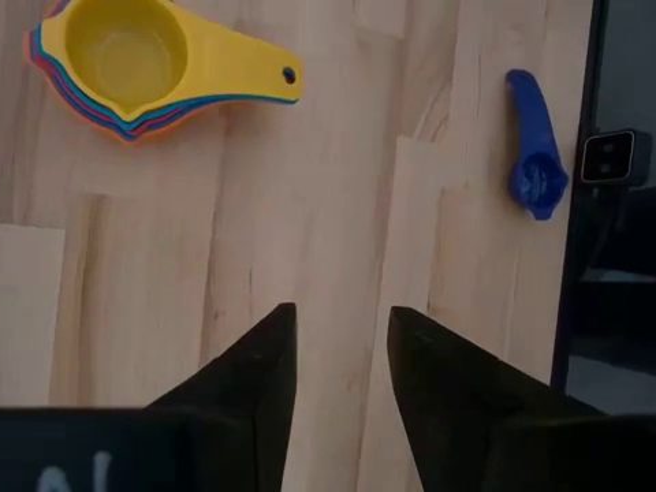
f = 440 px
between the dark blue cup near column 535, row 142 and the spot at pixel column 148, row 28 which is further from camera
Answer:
the dark blue cup near column 535, row 142
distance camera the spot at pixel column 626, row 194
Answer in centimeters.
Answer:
40.7 centimeters
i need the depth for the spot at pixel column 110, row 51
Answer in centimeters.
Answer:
23.5 centimeters
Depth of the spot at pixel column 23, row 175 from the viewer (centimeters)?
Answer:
26.6 centimeters
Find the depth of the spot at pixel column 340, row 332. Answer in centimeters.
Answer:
35.0 centimeters
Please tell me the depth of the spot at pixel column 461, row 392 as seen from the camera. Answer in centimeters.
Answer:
6.9 centimeters
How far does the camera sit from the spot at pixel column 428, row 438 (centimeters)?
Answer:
8.2 centimeters
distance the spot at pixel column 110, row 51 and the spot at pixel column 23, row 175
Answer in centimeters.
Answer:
9.9 centimeters
